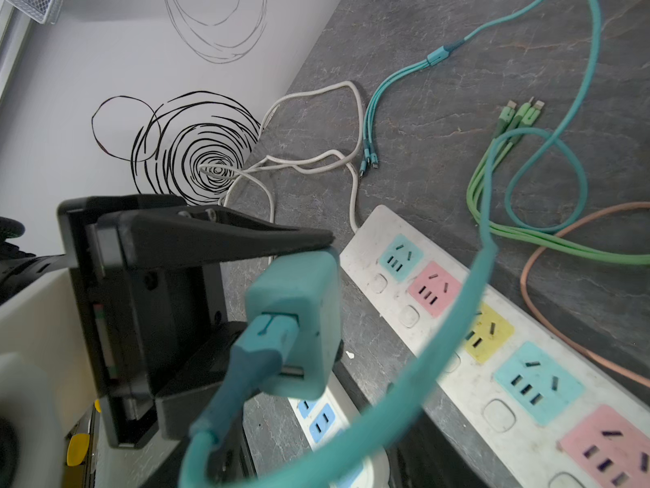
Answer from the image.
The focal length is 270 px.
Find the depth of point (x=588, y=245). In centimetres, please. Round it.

21cm.

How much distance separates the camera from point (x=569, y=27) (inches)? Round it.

10in.

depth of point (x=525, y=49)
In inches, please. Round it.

11in.

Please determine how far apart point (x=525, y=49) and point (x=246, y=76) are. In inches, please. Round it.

20in.

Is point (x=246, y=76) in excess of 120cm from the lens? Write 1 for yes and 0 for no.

0

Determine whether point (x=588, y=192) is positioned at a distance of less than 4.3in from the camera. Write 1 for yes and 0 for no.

0

